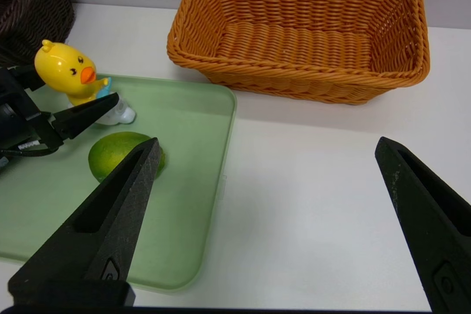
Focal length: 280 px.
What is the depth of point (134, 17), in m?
0.493
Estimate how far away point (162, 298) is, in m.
0.295
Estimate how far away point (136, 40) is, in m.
0.467
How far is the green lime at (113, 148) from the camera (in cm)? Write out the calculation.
Real span: about 6.0 cm
Endpoints: (90, 169), (132, 132)
Span in pixels = sqrt((132 - 90)^2 + (169 - 132)^2) = 56 px
Distance = focal length * real span / span in pixels = 280 * 6.0 / 56 = 30.0 cm
